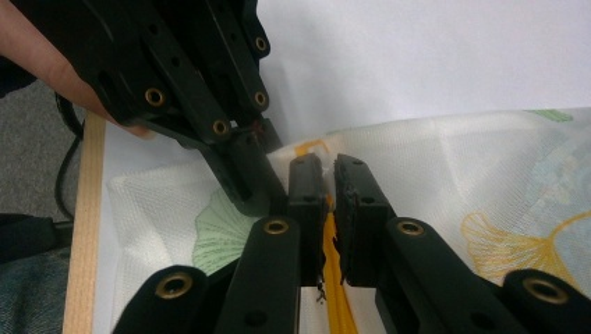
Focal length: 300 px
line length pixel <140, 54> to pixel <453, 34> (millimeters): 217
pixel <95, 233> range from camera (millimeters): 132
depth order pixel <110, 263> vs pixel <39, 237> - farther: pixel <39, 237>
